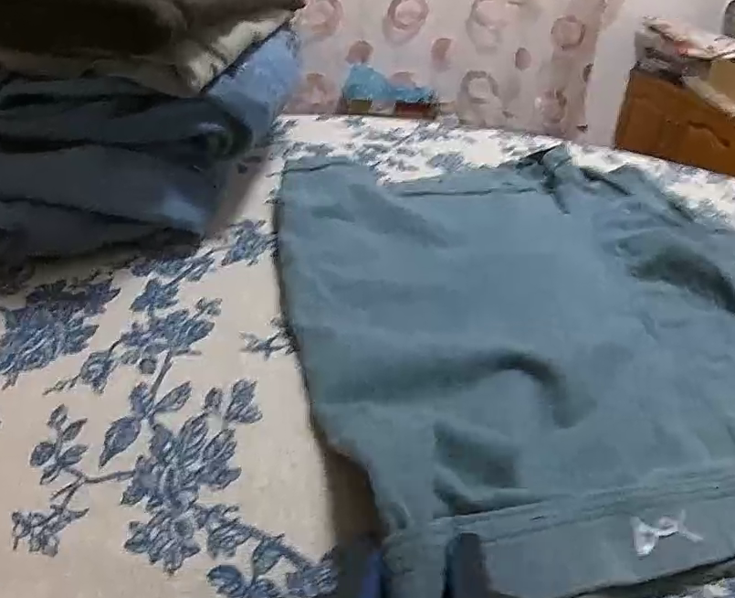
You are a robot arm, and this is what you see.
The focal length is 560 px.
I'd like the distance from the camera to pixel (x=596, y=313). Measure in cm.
22.1 cm
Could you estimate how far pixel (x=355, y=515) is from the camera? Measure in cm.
13.7 cm
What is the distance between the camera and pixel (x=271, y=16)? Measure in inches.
12.2 in
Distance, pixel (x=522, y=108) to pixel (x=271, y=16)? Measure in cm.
197.9 cm
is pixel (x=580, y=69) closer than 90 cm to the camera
nope
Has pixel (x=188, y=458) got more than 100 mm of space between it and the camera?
yep
